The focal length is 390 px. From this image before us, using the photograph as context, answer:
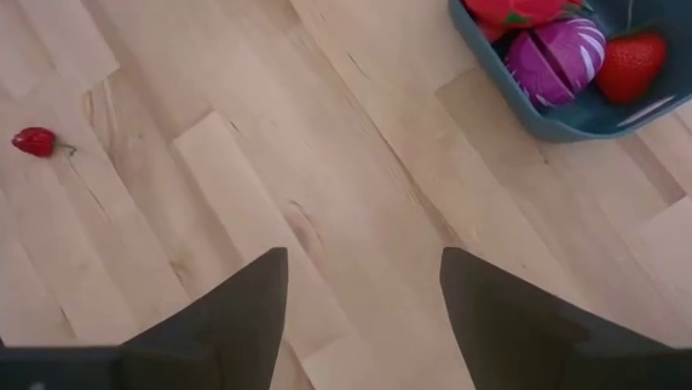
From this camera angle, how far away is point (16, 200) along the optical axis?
1.002ft

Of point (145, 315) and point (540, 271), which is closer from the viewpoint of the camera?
point (540, 271)

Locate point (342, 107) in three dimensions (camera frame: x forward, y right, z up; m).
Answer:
(0.285, -0.002, 0.064)

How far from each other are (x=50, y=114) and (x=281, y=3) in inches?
8.20

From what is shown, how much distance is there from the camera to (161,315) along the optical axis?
28.5cm

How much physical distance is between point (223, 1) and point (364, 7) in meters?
0.11

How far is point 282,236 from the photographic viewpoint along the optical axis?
0.921ft

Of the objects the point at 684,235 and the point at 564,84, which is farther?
the point at 684,235

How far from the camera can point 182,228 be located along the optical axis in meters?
0.29

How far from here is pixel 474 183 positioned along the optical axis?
27.1cm

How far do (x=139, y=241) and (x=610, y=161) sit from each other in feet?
1.11

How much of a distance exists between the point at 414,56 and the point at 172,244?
22.5 cm

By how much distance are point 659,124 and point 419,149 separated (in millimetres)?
157

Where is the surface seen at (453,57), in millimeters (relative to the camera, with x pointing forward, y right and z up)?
(281, 76, 98)

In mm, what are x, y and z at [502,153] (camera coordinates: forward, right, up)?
(271, 107, 29)

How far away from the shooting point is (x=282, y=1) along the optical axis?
0.977 feet

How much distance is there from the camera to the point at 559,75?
0.23 meters

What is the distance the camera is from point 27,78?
12.39 inches

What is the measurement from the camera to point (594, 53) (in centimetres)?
22.5

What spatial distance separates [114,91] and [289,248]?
19.0 cm

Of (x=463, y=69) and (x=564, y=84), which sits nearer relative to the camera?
(x=564, y=84)
